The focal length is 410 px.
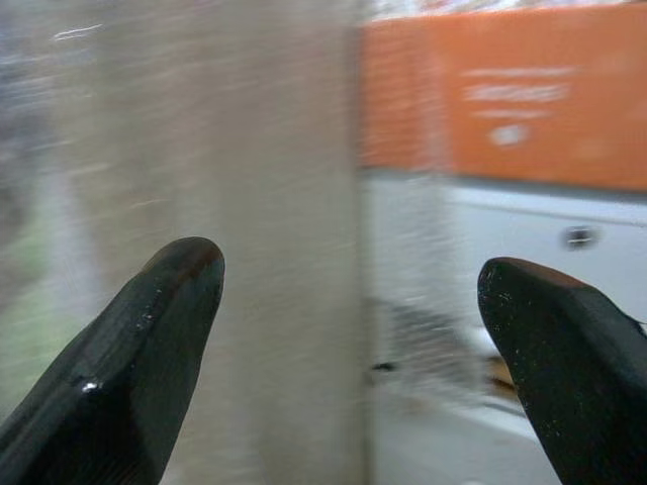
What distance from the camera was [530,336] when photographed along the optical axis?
0.260ft

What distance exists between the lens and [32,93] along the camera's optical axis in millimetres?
152

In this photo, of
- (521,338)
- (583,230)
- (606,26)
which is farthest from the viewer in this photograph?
(583,230)

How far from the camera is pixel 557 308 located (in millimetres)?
70

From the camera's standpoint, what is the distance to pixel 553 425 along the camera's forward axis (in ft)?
0.236

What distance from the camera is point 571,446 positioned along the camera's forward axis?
0.219 feet

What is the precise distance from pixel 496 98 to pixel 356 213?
16.0cm

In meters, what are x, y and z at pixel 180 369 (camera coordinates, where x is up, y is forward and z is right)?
(-0.023, 0.074, -0.026)

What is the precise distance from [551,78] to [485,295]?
0.269m

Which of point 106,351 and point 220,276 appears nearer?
point 106,351

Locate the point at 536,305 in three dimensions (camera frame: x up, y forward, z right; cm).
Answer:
(-1.2, 7.7, 3.9)

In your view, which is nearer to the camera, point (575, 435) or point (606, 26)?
point (575, 435)

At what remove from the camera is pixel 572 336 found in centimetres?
6.6

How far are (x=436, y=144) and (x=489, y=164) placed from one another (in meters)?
0.046

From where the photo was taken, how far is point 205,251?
0.092 metres

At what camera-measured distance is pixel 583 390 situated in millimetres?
64

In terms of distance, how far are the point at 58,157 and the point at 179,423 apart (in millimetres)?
136

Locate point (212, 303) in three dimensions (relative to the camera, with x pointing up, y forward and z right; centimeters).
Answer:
(-1.4, 9.5, -2.6)

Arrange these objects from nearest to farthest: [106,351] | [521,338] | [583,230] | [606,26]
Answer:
[106,351]
[521,338]
[606,26]
[583,230]

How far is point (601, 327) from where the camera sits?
0.063 m

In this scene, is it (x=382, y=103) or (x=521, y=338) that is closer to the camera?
(x=521, y=338)
